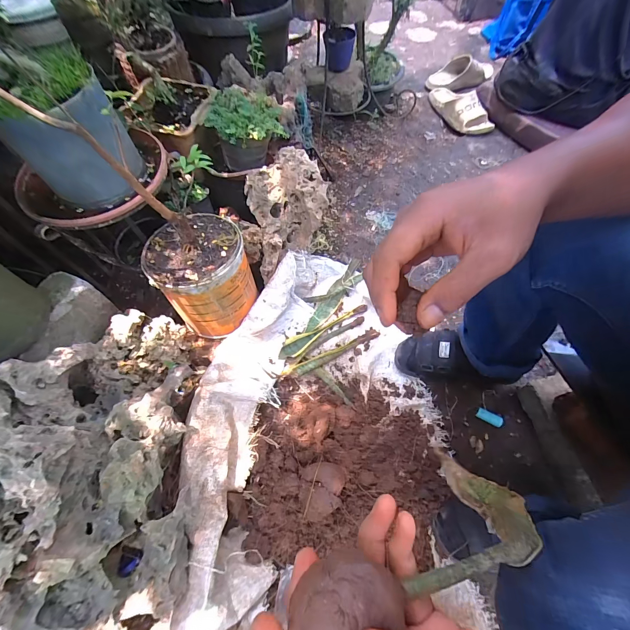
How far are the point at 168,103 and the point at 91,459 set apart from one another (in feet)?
2.180

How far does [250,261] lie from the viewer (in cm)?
70.1

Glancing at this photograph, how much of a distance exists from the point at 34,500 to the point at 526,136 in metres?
1.604

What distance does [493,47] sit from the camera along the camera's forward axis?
4.778ft

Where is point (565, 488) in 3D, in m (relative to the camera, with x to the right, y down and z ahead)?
(0.476, 0.330, 0.590)

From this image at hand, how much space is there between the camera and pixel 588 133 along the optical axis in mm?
244

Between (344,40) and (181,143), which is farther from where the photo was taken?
(344,40)

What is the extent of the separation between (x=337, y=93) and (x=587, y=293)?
0.912 meters

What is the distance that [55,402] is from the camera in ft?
1.472

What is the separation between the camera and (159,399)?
0.490 meters

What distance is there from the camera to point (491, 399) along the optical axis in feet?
2.298

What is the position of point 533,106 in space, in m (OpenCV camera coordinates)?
(0.717, -0.683, 1.018)

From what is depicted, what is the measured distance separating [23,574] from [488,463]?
0.743 meters

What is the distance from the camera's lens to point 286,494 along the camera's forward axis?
543 mm

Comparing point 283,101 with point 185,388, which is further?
point 283,101

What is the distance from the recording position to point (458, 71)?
1.302m

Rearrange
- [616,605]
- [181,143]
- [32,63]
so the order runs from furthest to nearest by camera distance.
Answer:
[181,143], [32,63], [616,605]

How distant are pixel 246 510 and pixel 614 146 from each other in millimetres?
668

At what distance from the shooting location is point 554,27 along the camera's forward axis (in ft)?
3.305

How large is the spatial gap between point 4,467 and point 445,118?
1.501m

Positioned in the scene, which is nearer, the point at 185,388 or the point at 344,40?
the point at 185,388

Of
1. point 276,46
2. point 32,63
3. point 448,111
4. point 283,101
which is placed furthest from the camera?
point 448,111

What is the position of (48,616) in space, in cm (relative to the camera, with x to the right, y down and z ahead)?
(-30.6, 34.7, 35.6)
